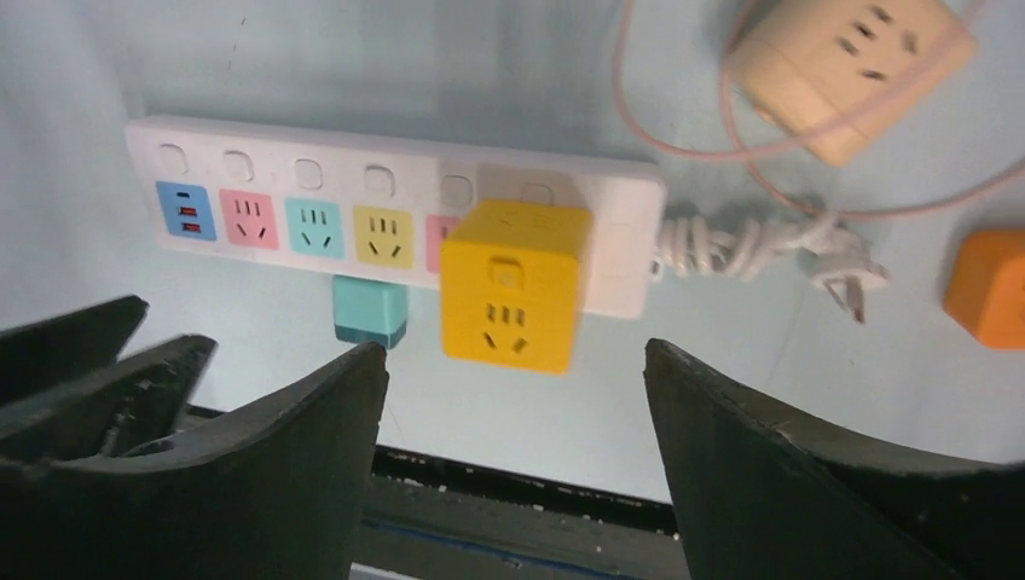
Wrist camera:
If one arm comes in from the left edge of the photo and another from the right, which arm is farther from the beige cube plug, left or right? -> Left
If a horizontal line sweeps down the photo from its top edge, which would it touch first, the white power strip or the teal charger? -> The white power strip
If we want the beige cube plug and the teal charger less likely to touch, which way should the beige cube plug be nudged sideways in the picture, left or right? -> Right
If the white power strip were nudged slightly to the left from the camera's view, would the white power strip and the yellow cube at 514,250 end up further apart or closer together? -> Further apart
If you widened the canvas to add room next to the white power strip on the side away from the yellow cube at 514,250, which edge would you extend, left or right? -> Left
